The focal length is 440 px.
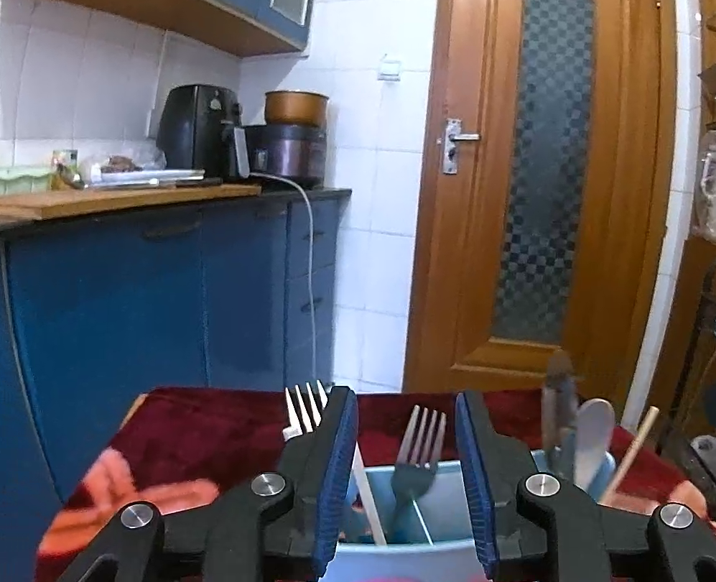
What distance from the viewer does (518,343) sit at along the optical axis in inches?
56.84

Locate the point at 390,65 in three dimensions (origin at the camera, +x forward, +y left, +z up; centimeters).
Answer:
(142.3, -9.7, 79.4)

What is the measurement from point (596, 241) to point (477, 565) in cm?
136.8

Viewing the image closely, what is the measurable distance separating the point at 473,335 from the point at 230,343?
0.825m

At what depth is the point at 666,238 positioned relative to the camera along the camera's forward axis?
1.225 metres

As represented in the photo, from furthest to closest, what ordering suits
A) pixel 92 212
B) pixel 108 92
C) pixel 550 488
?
pixel 108 92
pixel 92 212
pixel 550 488

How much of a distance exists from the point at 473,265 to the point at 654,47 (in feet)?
3.350

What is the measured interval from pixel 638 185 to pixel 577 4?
658 millimetres

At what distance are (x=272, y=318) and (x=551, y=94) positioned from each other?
1116 mm

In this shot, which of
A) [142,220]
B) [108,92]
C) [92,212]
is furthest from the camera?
[108,92]

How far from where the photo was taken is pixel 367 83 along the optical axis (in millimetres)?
1469

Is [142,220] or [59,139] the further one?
[59,139]

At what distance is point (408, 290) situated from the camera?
5.221 ft

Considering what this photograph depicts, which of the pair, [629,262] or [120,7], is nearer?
[120,7]

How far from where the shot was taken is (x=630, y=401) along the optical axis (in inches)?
54.04

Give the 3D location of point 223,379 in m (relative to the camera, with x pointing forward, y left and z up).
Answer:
(1.044, 0.333, -0.214)

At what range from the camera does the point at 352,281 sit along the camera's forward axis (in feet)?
5.434

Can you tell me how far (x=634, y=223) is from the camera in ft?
4.097

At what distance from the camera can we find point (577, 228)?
51.67 inches

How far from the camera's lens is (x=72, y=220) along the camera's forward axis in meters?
0.567

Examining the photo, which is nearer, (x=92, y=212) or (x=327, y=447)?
(x=327, y=447)

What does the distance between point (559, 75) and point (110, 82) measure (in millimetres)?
1391

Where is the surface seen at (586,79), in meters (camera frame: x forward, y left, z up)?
(1.187, -0.727, 0.696)
